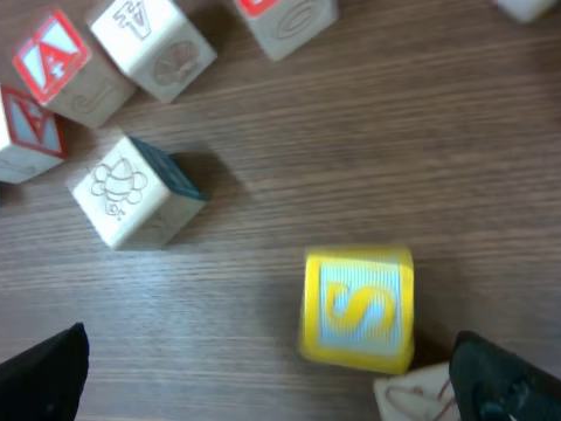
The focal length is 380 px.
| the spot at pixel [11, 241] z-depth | 18.3 cm |
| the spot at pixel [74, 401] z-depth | 8.7 cm |
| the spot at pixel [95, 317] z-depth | 16.6 cm |
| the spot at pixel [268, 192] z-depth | 15.2 cm |
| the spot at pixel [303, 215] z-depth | 14.7 cm |
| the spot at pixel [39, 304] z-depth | 17.4 cm |
